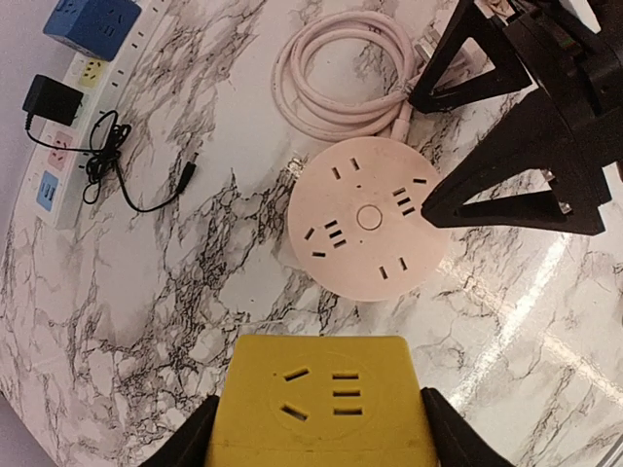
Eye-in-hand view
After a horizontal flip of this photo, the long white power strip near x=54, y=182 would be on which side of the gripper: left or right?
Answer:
right
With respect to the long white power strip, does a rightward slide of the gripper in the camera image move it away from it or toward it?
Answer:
away from it
